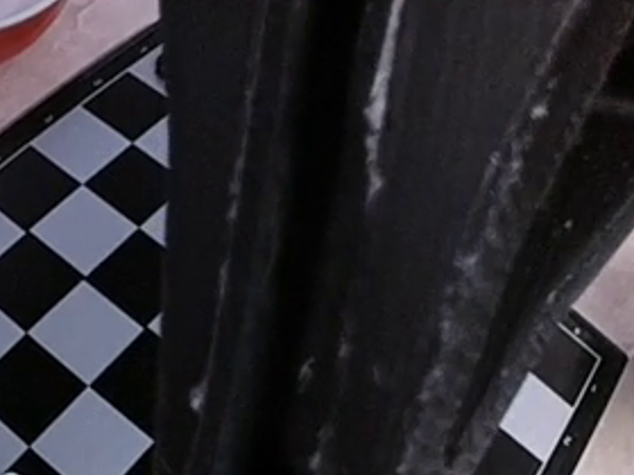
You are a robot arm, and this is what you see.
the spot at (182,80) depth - 0.058 m
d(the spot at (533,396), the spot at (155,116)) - 0.206 m
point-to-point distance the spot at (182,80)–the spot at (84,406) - 0.237 m
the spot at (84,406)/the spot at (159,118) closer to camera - The spot at (84,406)
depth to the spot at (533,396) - 0.328 m
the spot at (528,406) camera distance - 0.325 m
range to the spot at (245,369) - 0.060 m
